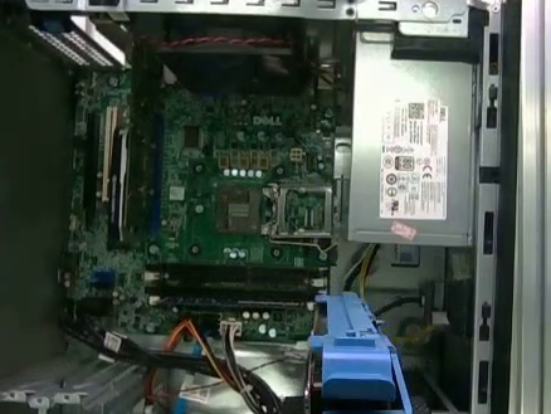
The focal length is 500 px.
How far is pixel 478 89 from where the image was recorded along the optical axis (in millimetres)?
308

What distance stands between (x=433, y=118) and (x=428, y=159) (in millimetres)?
26

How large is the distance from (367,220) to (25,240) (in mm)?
259

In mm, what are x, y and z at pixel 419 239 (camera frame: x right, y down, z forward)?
(91, 21, 309)

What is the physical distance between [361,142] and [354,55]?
0.060m

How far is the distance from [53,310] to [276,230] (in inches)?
8.10

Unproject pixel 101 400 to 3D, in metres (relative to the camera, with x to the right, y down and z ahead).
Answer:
(-0.117, 0.131, 0.340)

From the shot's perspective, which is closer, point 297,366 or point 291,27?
point 291,27

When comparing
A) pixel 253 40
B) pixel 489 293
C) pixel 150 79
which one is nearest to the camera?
pixel 489 293

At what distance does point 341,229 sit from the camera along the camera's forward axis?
17.86 inches

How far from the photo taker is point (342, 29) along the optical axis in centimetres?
32.5

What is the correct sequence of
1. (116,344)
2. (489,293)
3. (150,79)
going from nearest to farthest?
(489,293) → (116,344) → (150,79)

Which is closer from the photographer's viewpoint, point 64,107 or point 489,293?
point 489,293

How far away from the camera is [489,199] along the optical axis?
298 mm

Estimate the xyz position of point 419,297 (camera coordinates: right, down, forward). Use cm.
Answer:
(13.4, 8.4, 45.1)

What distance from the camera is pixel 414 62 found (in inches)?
12.53

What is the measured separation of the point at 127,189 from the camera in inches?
15.85

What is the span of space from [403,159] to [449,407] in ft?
0.541

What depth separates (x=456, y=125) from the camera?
0.312 m

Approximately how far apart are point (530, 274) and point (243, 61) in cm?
33.2

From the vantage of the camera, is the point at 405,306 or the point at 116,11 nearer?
the point at 116,11

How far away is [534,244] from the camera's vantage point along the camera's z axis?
0.458 meters

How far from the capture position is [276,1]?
0.313 m
